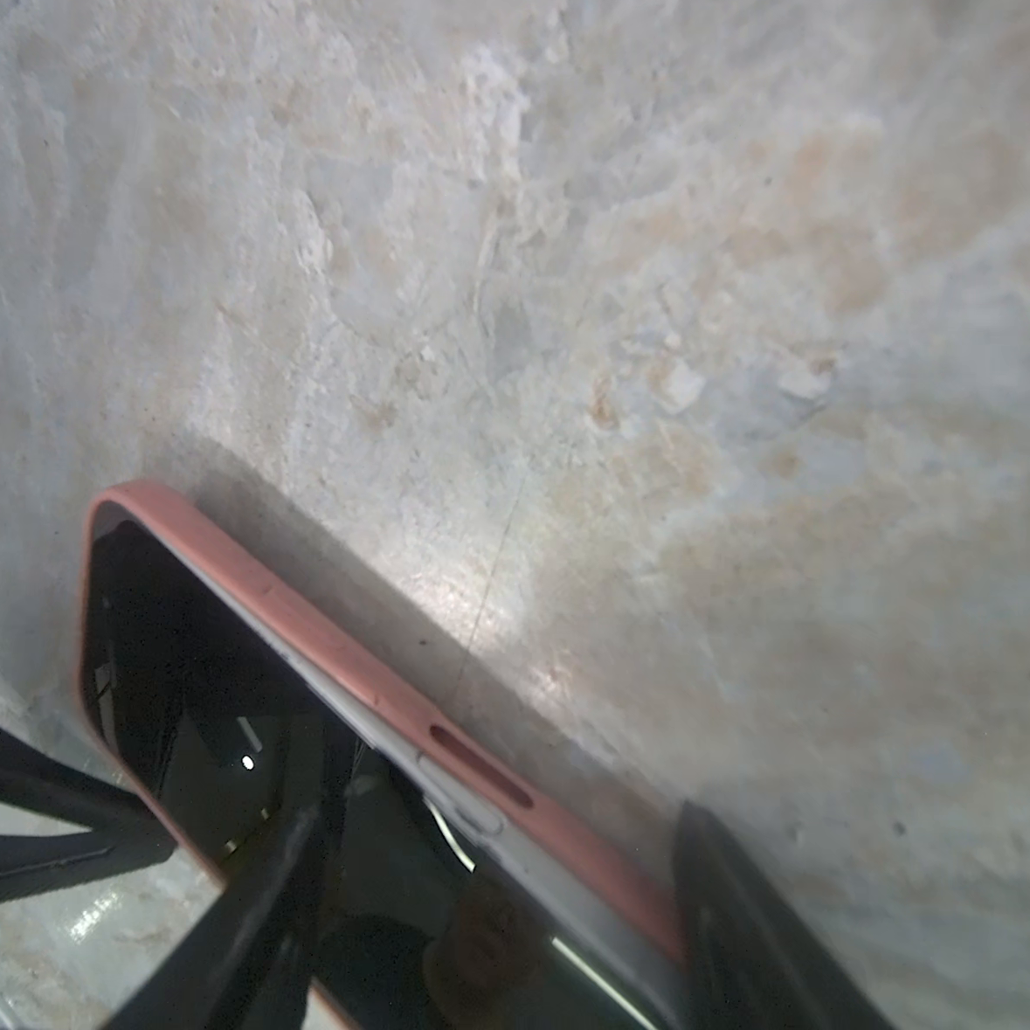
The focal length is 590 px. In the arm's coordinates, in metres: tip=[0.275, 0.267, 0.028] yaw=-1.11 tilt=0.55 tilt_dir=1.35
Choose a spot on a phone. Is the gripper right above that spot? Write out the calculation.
Phone: pixel (207, 711)
Going straight down, the gripper lands at: (492, 842)
Gap right in the picture ≈ -0.069 m
Gap up in the picture ≈ 0.004 m
Picture right, in the arm's axes = (cos(yaw), sin(yaw)) = (cos(-1.11), sin(-1.11)) = (0.445, -0.896)
Picture up, in the arm's axes = (-sin(yaw), cos(yaw)) = (0.896, 0.445)
Move = gap right · picture right + gap up · picture up = -0.069 · (0.445, -0.896) + 0.004 · (0.896, 0.445) = (-0.027, 0.064) m
Target = tip + move = (0.275, 0.267) + (-0.027, 0.064) = (0.248, 0.331) m
Distance to move = √((-0.027)² + 0.064²) = 0.069 m
Lined up (within 0.02 m)? 0.069 ≥ 0.02, so no
